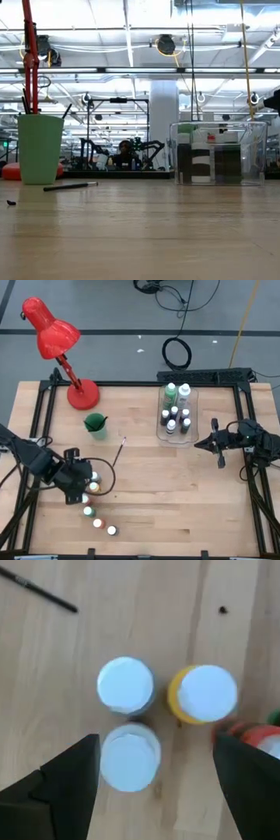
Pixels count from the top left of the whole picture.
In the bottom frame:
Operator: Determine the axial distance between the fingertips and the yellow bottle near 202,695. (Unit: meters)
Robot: 0.025 meters
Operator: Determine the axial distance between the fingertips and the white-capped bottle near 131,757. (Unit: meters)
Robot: 0.015 meters
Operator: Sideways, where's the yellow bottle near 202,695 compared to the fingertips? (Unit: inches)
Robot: 0.9 inches right
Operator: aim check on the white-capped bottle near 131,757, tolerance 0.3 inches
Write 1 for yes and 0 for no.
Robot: 0
